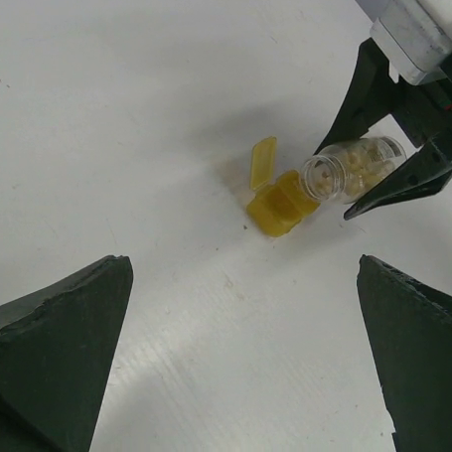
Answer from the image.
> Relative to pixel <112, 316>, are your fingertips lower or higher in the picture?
Higher.
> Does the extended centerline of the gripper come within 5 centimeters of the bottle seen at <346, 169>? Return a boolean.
False
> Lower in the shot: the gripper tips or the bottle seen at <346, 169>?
The gripper tips.
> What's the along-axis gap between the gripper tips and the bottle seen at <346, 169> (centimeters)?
13.6 centimeters.
